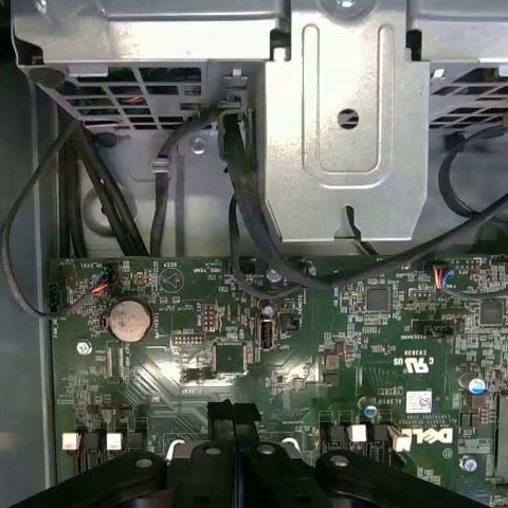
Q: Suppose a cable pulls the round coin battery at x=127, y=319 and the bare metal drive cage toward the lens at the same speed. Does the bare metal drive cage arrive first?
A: Yes.
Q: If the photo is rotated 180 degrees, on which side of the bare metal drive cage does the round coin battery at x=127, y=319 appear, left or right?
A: Right.
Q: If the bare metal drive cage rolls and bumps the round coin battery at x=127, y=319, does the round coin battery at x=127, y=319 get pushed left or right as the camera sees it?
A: Left.
